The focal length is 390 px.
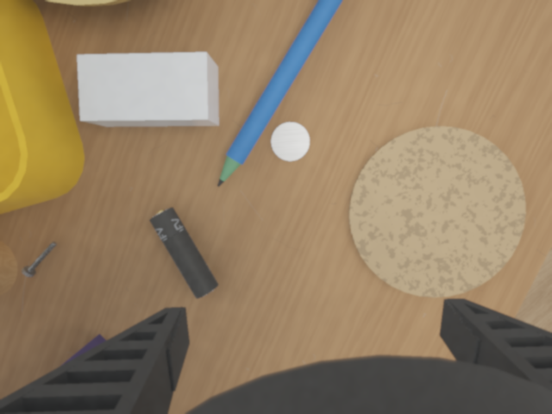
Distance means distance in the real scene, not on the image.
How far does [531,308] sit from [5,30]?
53.53 inches

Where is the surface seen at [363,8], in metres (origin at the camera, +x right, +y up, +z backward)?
(0.045, 0.103, -0.200)

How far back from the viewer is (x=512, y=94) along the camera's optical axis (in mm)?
200

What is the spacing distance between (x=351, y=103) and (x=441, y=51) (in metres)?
0.052

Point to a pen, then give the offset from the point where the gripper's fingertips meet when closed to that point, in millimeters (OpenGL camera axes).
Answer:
(279,85), offset (-9, 91, -96)

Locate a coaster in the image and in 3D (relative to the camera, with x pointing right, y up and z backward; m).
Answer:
(437,211), at (0.085, -0.003, -0.204)

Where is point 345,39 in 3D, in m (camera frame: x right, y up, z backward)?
(0.036, 0.088, -0.202)

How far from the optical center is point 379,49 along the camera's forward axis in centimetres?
20.2

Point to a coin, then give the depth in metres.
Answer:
[290, 141], 0.207 metres

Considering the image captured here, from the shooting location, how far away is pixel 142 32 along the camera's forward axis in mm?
208

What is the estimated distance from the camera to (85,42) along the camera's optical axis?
0.691 feet

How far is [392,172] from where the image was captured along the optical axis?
0.668 feet

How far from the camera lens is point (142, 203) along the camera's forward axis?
0.713 ft

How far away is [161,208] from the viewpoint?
0.711ft

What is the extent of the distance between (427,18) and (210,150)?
0.435 feet

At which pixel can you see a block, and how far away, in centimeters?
(148,90), 18.5 centimeters

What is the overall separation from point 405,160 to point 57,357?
0.229 metres

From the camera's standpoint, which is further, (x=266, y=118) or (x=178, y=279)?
(x=178, y=279)

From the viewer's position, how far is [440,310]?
21.3 cm

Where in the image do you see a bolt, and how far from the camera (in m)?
(31, 268), 0.220 m

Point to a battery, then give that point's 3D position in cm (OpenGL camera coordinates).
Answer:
(184, 252), at (-4.8, -2.4, -20.4)
